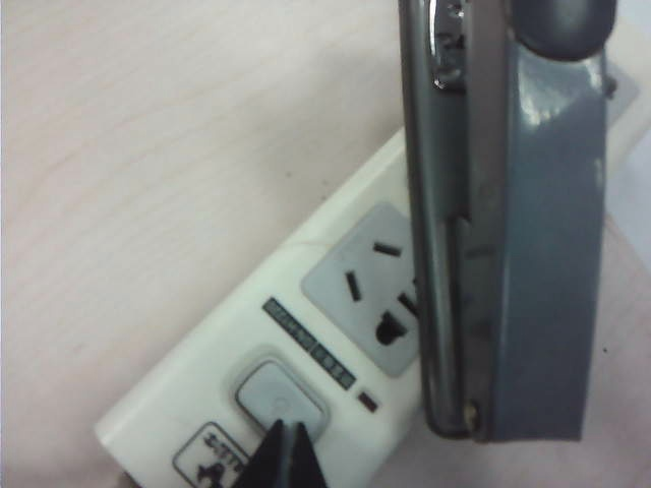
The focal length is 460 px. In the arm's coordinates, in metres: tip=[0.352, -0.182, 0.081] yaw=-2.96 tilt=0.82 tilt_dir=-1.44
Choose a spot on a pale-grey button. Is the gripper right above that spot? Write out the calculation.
Pale-grey button: at (277, 390)
Going straight down, the gripper lands at: (290, 425)
Offset right in the image ≈ -0.004 m
Offset up in the image ≈ 0.008 m
Image right, in the arm's axes = (cos(yaw), sin(yaw)) = (cos(-2.96), sin(-2.96)) = (-0.984, -0.181)
Image up, in the arm's axes = (-sin(yaw), cos(yaw)) = (0.181, -0.984)
Move = offset right * image right + offset up * image up = -0.004 * (-0.984, -0.181) + 0.008 * (0.181, -0.984) = (0.005, -0.007) m
Goal = tip + move = (0.352, -0.182) + (0.005, -0.007) = (0.357, -0.189) m
Length of the move = sqrt(0.005^2 + (-0.007)^2) = 0.009 m
Lined up (within 0.02 m)? 0.009 < 0.02, so yes
